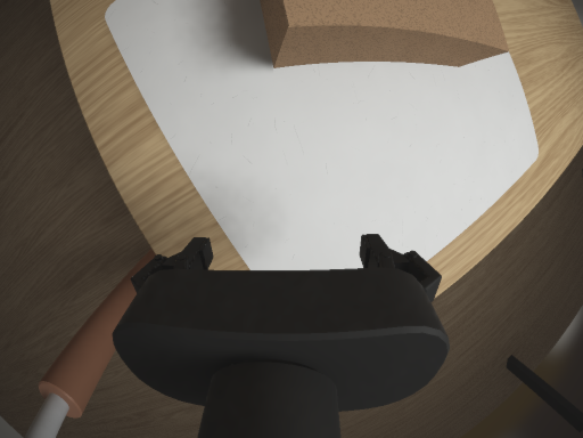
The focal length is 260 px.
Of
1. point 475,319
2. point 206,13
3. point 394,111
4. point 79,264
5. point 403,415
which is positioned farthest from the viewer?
point 403,415

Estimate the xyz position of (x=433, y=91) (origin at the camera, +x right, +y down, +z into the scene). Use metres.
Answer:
(0.162, -0.145, 0.246)

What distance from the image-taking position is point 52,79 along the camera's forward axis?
0.764 meters

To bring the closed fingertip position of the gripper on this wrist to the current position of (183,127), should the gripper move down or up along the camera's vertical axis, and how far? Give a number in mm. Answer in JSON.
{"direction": "up", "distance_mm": 99}

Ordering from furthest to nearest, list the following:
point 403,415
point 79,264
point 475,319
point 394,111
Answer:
point 403,415 → point 475,319 → point 79,264 → point 394,111

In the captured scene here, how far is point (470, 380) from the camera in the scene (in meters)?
1.800

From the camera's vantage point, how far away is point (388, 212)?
267 millimetres

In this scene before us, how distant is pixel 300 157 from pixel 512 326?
2.838 m

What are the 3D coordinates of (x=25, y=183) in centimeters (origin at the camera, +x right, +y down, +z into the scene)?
(-136.4, -18.4, 84.0)

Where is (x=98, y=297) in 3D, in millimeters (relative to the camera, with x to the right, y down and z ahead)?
(-981, 396, 1041)

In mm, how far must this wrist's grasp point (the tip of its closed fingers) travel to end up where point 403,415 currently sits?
2492

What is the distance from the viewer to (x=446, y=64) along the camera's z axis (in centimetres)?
23.5

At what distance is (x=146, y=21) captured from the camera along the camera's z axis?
180 mm

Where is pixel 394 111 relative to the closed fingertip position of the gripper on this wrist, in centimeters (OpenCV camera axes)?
(11.2, -12.9, 8.8)

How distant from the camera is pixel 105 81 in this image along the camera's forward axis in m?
0.188

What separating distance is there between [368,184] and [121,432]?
8.086ft

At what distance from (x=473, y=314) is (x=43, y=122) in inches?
113.78

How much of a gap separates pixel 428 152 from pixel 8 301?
2187 mm

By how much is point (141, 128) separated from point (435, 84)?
1.039 ft

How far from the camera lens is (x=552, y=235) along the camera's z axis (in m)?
1.607

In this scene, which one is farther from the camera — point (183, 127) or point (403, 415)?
point (403, 415)

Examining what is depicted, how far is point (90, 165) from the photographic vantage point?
0.913 m

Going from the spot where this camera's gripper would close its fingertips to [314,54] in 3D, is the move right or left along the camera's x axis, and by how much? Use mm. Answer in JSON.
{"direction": "right", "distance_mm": 24}

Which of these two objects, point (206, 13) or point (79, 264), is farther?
point (79, 264)

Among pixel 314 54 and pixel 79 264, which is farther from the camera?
pixel 79 264

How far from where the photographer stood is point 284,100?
0.736 feet

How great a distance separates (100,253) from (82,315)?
0.434 m
